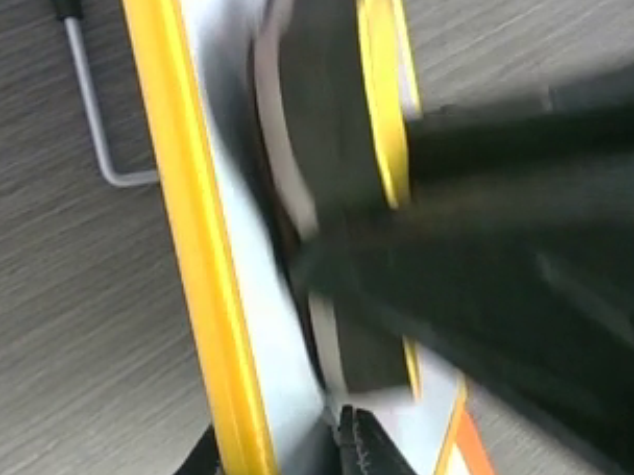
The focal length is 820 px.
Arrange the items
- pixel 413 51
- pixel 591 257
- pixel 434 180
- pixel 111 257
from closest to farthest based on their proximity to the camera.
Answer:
pixel 591 257, pixel 434 180, pixel 111 257, pixel 413 51

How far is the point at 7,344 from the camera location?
30.0 centimetres

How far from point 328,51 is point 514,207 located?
0.119ft

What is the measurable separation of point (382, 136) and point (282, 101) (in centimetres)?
1.7

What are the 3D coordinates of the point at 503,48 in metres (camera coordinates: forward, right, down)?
(0.434, 0.096, -0.097)

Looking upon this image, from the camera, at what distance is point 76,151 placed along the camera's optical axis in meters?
0.320

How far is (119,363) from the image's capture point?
1.049 feet

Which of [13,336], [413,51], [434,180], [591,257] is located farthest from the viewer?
[413,51]

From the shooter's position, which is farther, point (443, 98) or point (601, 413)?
point (443, 98)

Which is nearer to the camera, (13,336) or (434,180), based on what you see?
(434,180)

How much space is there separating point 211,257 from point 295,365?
31mm

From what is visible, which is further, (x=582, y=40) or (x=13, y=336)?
(x=582, y=40)

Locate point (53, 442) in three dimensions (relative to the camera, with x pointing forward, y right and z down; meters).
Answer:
(0.304, -0.100, 0.078)

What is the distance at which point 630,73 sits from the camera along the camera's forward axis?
0.472 feet

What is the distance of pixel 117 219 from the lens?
1.066 feet

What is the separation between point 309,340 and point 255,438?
0.037 m

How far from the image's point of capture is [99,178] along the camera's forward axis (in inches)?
12.71

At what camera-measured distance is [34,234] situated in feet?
1.012

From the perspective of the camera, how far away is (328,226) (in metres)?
0.132

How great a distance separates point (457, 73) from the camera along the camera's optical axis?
1.371ft

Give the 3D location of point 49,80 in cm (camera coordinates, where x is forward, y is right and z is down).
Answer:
(31.7, -10.2, -5.9)
